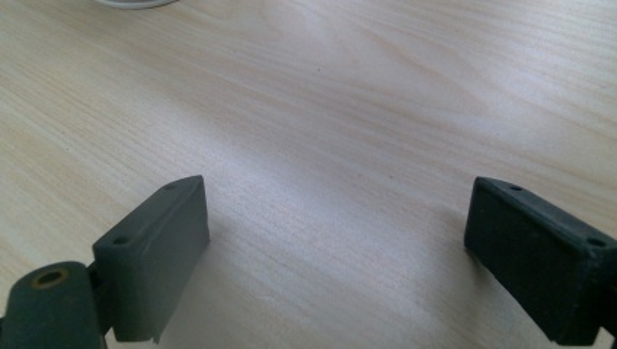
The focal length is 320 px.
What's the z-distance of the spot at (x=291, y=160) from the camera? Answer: Approximately 11.7 centimeters
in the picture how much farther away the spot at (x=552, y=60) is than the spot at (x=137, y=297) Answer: Approximately 8.0 centimeters
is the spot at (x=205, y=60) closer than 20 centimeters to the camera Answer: Yes
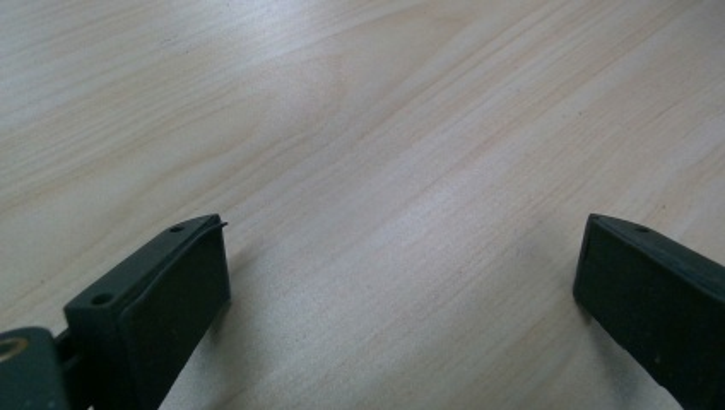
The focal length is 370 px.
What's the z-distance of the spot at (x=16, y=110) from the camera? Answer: Approximately 12.7 centimeters
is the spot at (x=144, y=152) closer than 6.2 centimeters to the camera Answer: No
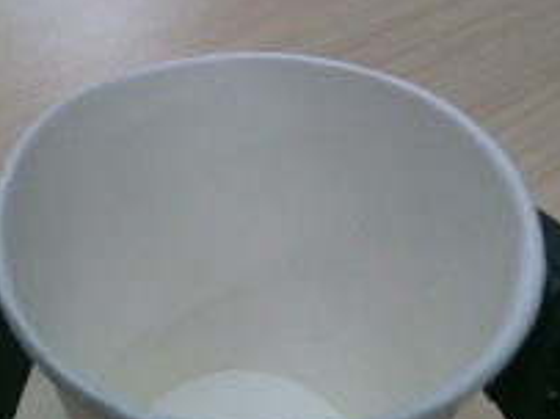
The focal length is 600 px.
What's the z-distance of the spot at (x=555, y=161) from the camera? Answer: Approximately 21.0 centimeters
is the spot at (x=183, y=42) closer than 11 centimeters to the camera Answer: No
